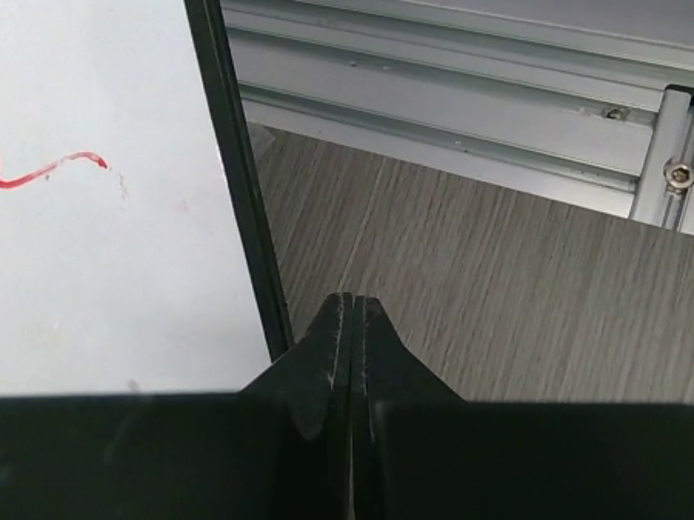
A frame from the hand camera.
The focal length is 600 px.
Query: Looking at this photo, what's the depth of the whiteboard located at (25, 106)? I need it in mm.
Result: 141 millimetres.
Query: Depth reading at pixel (497, 394)? I need it in mm.
Result: 223 millimetres.
Query: From this vantage point, how far off is the ribbed aluminium rail located at (456, 88)? I need it in mm.
Result: 280 millimetres.
Query: how far away is pixel (48, 336) from the camera in this shot
I need it in mm.
Result: 173 millimetres.
Query: What depth does the camera see pixel (291, 39) at? I need it in mm.
Result: 317 millimetres.
Query: Distance of pixel (493, 185) from camera < 120 millimetres? True or false?
Result: False.
Query: Say the depth of pixel (633, 80). I need it in mm.
Result: 259 millimetres.
Query: Camera distance of pixel (430, 90)? I need it in mm.
Result: 283 millimetres.
